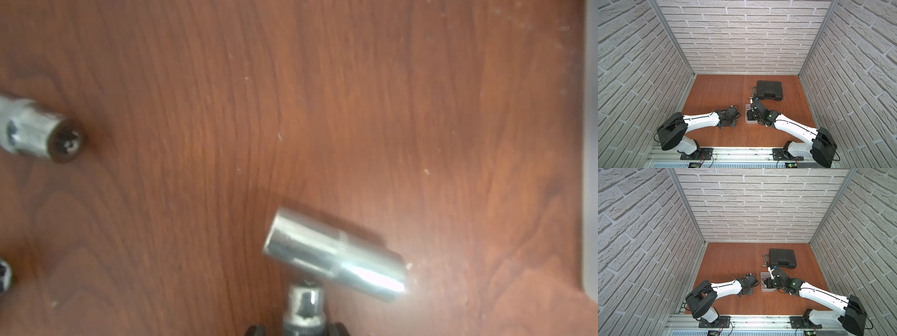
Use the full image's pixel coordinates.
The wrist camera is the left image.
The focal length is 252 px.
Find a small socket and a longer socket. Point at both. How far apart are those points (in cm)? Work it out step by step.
Small socket: pixel (304, 324), depth ~ 9.3 cm
Longer socket: pixel (332, 258), depth ~ 8.7 cm
Gap in the image plane ~ 2.6 cm
Depth gap = 9.3 - 8.7 = 0.6 cm
Distance = sqrt(gap in the image plane**2 + depth gap**2) = sqrt(2.6**2 + 0.6**2) = 2.7 cm
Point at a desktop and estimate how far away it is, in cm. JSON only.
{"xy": [332, 75], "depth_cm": 9.2}
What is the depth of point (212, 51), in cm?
8.9
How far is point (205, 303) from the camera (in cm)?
10.1
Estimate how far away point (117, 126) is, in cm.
9.1
